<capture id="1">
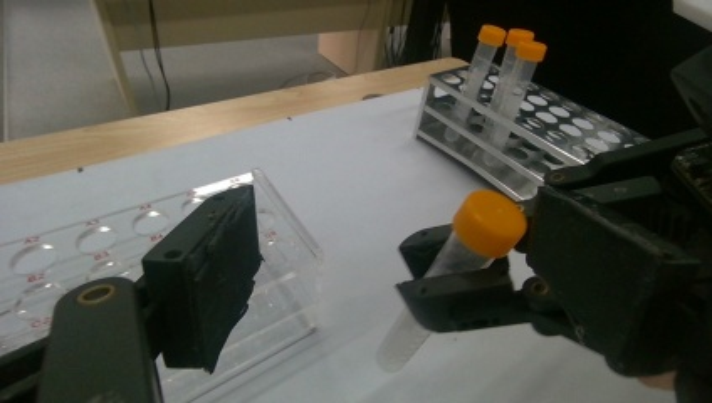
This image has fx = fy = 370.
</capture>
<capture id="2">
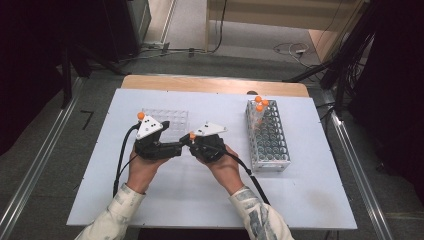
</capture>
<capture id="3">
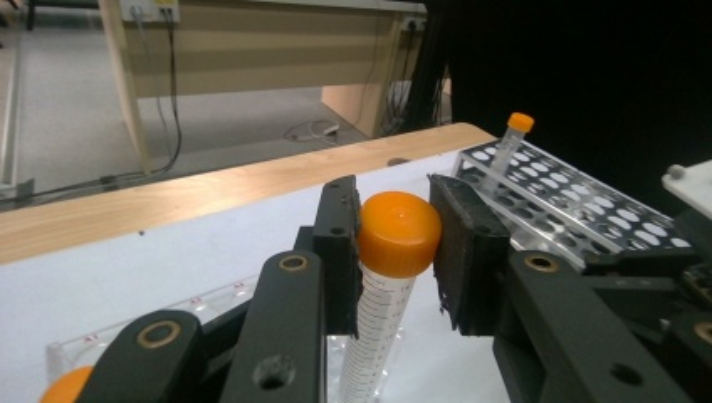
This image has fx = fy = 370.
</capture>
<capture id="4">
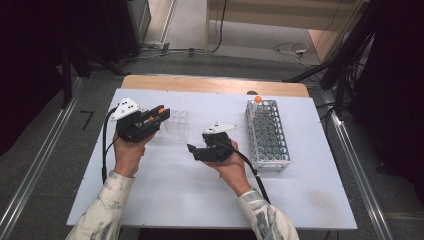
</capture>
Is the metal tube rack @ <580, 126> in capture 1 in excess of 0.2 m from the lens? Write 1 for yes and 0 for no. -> 1
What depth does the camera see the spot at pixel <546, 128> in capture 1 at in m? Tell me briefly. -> Approximately 0.306 m.
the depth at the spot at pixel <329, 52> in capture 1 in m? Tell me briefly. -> 2.223 m, roughly.
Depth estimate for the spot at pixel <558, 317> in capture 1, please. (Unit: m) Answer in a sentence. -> The spot at pixel <558, 317> in capture 1 sits about 0.110 m away.
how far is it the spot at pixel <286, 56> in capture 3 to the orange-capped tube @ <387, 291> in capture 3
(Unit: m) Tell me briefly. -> Roughly 1.570 m.
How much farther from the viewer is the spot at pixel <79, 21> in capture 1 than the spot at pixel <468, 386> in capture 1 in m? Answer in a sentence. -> That's about 2.093 m.
